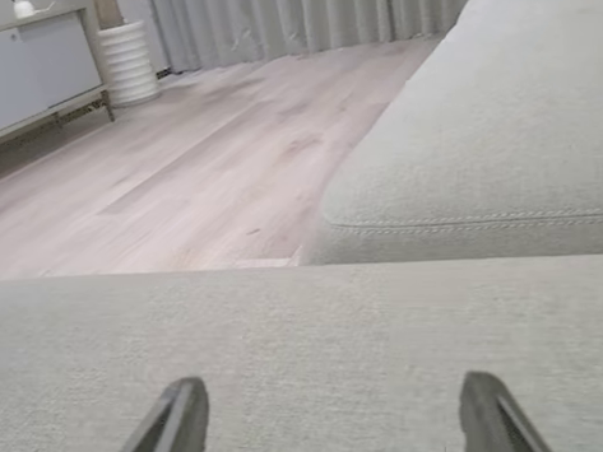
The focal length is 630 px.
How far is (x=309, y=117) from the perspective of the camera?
2.375 metres

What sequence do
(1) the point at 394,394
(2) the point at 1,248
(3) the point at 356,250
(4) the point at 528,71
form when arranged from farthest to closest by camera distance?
(2) the point at 1,248, (4) the point at 528,71, (3) the point at 356,250, (1) the point at 394,394

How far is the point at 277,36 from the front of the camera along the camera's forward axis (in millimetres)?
3866

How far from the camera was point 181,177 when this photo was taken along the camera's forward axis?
2.023 metres

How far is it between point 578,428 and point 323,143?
1.856 metres

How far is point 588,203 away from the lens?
46.0 centimetres

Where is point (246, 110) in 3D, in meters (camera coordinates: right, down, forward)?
(-0.223, -0.464, 2.736)

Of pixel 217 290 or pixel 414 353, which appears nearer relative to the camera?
pixel 414 353

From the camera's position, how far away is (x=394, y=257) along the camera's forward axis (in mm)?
505

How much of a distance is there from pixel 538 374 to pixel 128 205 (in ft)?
5.721

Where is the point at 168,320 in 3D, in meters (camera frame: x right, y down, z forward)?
(-0.069, 0.049, 0.326)

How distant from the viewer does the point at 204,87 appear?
11.505ft

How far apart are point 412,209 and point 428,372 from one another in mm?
292

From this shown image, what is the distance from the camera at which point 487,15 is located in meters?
1.252

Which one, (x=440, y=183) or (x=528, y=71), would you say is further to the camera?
(x=528, y=71)

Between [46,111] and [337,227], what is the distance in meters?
2.479

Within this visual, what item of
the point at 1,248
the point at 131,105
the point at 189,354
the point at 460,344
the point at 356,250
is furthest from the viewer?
the point at 131,105

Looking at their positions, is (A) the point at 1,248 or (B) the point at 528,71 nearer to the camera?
(B) the point at 528,71

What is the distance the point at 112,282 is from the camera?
0.405 metres

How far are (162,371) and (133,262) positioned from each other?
1.229 meters

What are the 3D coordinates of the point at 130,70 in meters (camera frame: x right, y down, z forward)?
(-0.843, -0.752, 3.340)

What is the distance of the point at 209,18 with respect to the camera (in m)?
3.968

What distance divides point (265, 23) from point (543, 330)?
12.515 feet
